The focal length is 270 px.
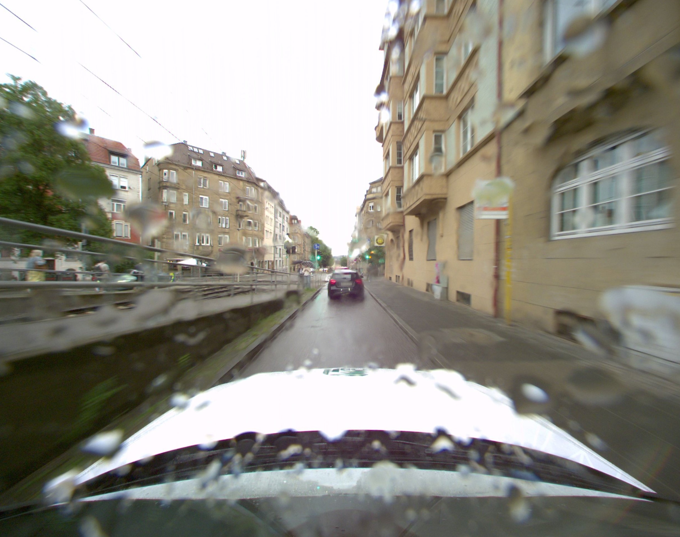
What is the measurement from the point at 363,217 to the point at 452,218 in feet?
166

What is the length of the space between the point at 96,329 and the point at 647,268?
6958 mm

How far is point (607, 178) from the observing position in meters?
4.46

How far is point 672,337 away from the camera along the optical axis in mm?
3224

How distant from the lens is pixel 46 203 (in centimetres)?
2004

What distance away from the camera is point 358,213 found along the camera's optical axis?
70.9 metres

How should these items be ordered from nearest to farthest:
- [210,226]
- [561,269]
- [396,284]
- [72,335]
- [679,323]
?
[72,335] < [679,323] < [561,269] < [396,284] < [210,226]

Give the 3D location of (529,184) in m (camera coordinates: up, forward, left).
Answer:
(1.91, 6.14, -4.36)

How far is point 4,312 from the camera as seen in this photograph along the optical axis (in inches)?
72.3

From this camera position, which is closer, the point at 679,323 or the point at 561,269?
the point at 679,323

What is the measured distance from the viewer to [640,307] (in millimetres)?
3527

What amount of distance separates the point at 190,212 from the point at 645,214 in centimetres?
5334

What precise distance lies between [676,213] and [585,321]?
9.51 feet

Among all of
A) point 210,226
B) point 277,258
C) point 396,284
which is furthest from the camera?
point 277,258

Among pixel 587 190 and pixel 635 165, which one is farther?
pixel 587 190

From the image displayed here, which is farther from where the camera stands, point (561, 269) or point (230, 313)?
point (561, 269)

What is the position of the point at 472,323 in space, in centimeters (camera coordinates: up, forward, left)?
(-135, 669, -328)

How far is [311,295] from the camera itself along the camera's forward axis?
1379 centimetres

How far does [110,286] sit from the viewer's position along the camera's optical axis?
2.61m

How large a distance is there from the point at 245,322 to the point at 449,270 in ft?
27.2

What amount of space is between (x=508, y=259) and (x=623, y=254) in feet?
7.85

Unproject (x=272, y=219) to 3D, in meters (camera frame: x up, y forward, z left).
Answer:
(12.52, 69.78, 17.42)

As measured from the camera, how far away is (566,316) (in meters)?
5.38
